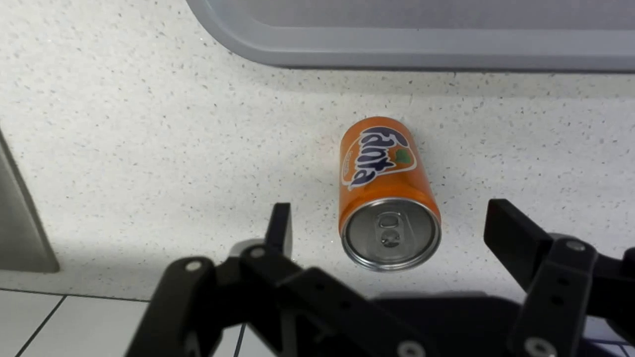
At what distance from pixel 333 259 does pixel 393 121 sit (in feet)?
0.51

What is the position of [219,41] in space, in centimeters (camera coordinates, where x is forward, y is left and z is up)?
(23.0, 6.4, 8.4)

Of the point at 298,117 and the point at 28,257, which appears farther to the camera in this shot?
the point at 28,257

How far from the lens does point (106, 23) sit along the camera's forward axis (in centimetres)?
24.4

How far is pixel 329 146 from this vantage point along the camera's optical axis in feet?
0.93

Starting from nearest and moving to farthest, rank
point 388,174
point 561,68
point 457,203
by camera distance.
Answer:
point 388,174 → point 561,68 → point 457,203

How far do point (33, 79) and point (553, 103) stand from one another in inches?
14.86

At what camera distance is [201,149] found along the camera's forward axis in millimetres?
292

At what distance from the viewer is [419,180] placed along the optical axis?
201mm

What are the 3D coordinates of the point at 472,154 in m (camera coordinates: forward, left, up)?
(0.280, -0.117, 0.015)

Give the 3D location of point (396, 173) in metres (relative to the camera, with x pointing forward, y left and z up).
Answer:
(0.198, -0.041, 0.000)

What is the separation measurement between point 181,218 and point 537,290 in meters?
0.30

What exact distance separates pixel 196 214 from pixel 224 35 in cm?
16.8

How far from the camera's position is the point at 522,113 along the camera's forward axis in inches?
10.25

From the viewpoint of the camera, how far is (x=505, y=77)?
0.25m

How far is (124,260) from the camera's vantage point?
367 mm

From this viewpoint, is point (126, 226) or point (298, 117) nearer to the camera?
point (298, 117)

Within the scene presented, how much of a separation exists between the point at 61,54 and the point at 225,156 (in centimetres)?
13.3

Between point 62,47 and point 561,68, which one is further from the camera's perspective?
point 62,47

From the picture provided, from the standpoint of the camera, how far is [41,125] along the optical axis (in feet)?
0.95

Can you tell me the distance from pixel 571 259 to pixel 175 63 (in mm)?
253

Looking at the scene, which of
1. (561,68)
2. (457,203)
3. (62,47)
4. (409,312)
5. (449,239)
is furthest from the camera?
(449,239)

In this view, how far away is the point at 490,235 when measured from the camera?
15.5 cm
